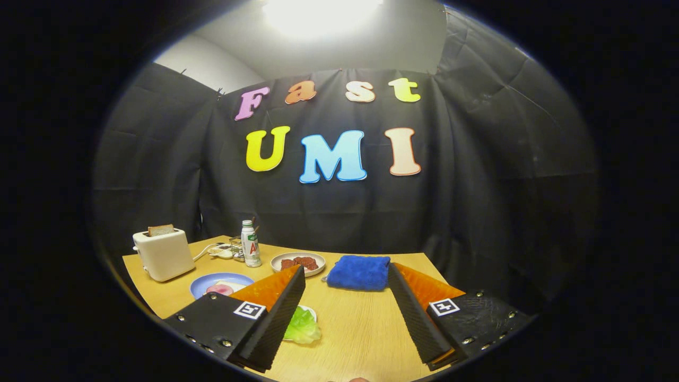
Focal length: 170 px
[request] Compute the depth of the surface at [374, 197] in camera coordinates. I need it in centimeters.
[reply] about 80.9 centimeters
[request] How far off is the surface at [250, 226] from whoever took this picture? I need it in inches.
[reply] about 21.2 inches
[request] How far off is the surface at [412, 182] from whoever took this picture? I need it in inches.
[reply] about 31.1 inches
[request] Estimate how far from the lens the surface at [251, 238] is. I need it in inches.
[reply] about 20.6 inches
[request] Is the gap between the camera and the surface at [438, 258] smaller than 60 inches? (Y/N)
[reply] Y
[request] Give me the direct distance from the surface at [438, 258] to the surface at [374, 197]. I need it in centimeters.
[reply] about 52.7 centimeters
